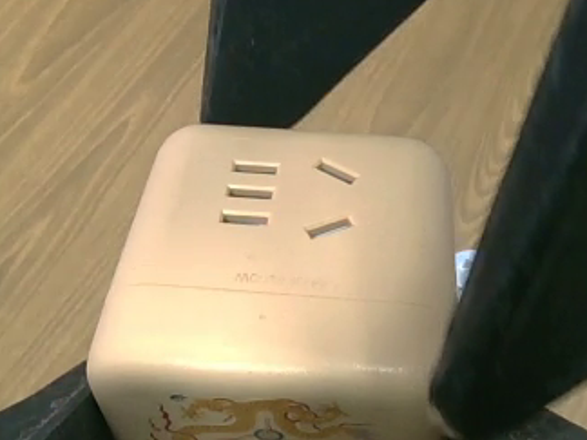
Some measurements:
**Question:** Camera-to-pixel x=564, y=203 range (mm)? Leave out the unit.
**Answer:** 64

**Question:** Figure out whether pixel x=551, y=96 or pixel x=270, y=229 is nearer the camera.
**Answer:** pixel x=551, y=96

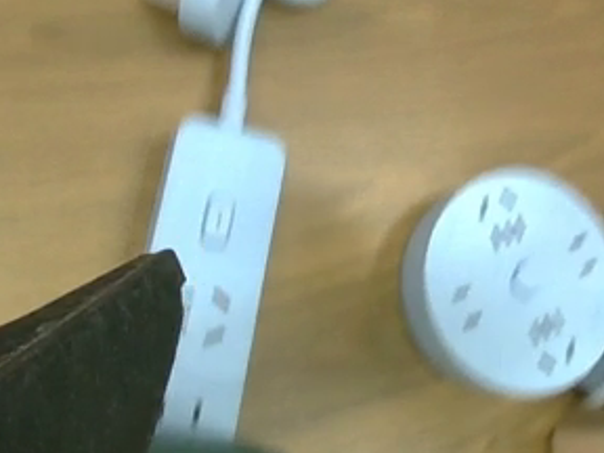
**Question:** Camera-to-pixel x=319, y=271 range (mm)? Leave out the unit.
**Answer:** 363

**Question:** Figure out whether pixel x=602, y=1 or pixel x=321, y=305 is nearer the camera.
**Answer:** pixel x=321, y=305

